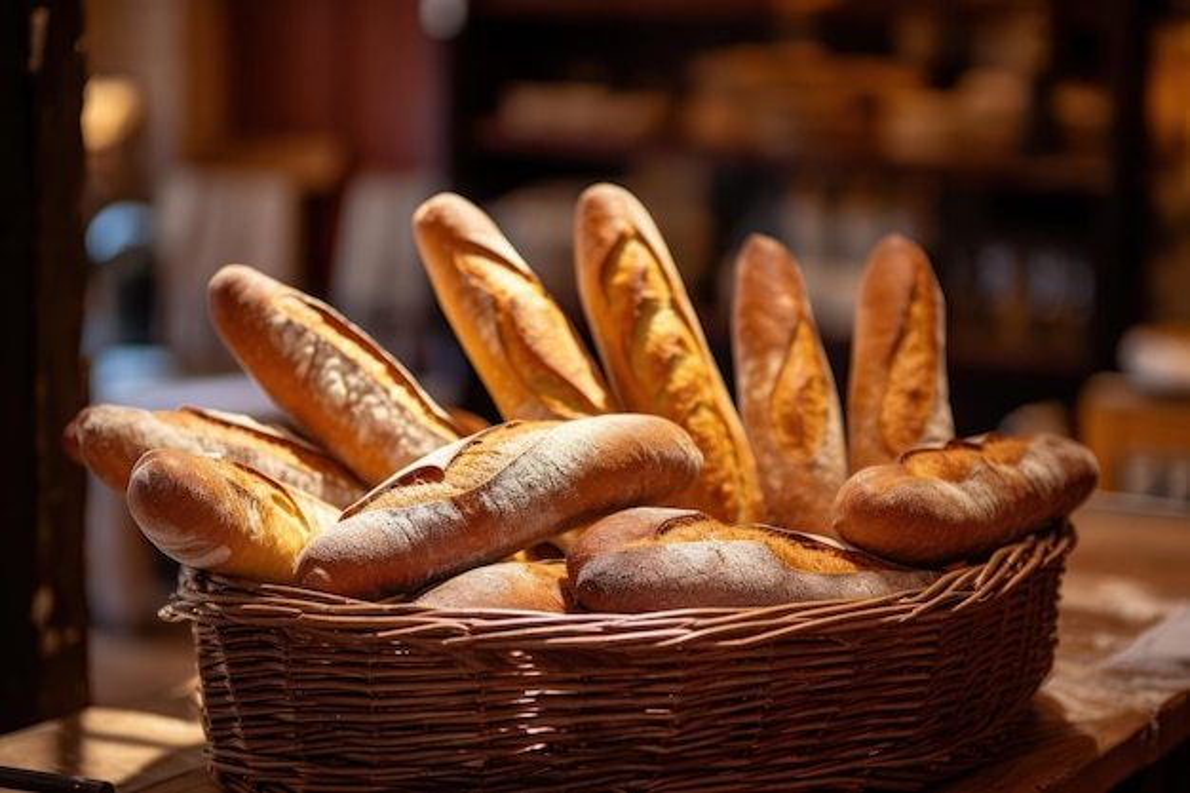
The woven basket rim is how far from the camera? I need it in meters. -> The depth is 1.58 metres.
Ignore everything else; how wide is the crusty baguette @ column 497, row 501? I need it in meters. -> Something like 0.08 metres.
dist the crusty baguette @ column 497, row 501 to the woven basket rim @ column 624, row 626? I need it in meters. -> Around 0.14 metres, point to point.
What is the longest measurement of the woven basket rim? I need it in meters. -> It measures roughly 0.55 metres.
